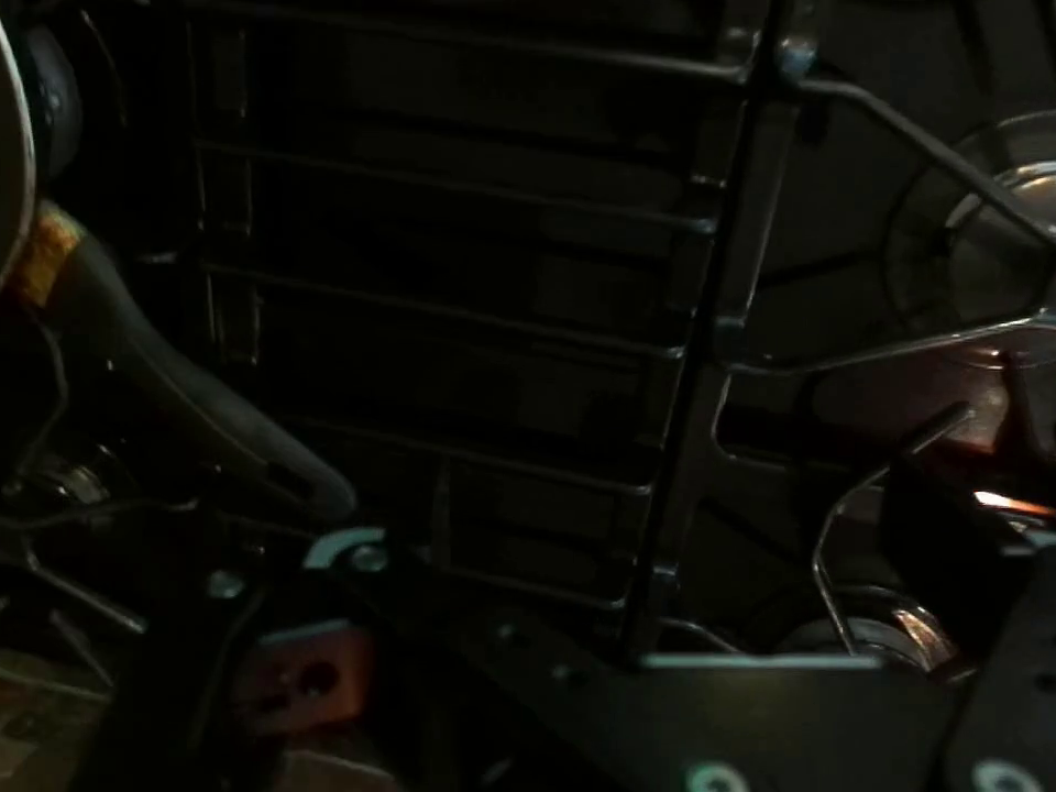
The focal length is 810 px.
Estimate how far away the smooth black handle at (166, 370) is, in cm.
30.0
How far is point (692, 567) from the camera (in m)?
0.411
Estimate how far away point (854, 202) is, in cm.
31.9
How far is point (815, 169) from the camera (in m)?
0.316
